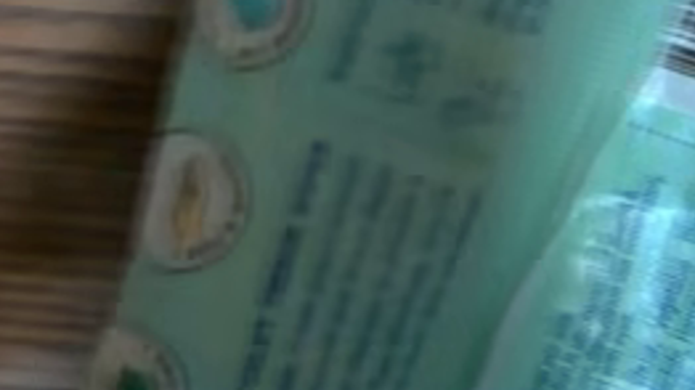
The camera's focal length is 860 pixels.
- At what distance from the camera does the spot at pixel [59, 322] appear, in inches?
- Estimated at 4.4 in.
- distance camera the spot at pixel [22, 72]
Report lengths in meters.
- Around 0.102 m.
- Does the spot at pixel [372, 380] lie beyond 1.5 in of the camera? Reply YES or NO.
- YES
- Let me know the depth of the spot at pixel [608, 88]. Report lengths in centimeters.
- 8.2 cm, roughly.
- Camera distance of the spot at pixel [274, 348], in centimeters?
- Roughly 8.2 cm.
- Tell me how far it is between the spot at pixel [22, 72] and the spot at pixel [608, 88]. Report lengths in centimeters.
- Estimated: 6.8 cm.
